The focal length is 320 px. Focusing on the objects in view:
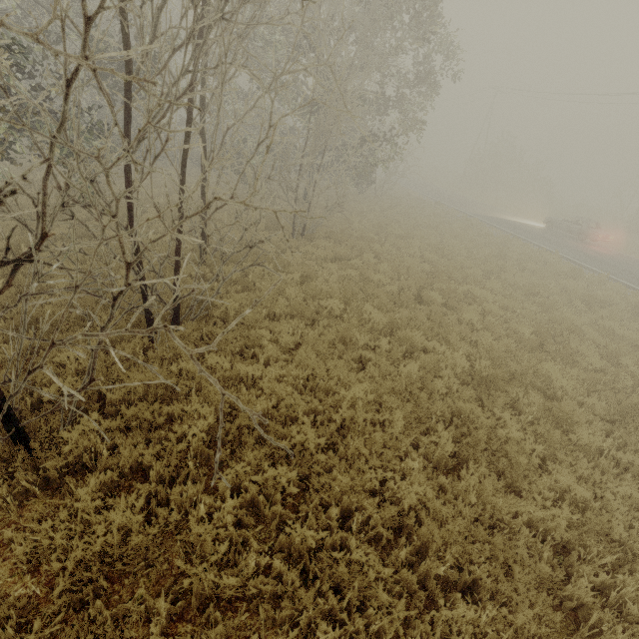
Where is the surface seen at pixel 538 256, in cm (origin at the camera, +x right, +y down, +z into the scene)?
(1129, -326, 1645)

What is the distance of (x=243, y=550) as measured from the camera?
3582mm

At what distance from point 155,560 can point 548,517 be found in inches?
192

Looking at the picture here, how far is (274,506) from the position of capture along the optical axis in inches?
153

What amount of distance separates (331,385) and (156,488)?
3.07 m

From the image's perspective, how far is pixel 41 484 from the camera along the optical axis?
12.9 feet

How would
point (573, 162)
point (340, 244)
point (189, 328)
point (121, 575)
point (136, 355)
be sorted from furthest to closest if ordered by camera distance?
1. point (573, 162)
2. point (340, 244)
3. point (189, 328)
4. point (136, 355)
5. point (121, 575)

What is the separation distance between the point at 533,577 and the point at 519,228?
25.2m

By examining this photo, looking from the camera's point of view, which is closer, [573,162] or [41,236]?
[41,236]

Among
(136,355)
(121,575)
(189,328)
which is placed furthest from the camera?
(189,328)

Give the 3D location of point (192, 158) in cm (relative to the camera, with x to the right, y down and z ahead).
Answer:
(-926, -1173, 2323)

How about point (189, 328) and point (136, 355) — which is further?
point (189, 328)

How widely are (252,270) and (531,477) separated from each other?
8.22 metres

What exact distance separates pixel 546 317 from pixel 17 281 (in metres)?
14.0

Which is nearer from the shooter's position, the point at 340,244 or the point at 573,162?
the point at 340,244

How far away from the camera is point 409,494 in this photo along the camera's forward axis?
14.1 ft

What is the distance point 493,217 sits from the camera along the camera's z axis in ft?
85.5

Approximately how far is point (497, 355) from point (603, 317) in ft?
20.6

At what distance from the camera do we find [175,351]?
5.95 m

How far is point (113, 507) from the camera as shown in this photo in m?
3.66

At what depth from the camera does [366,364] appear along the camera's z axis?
6.66 metres

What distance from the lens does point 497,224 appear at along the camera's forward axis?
938 inches
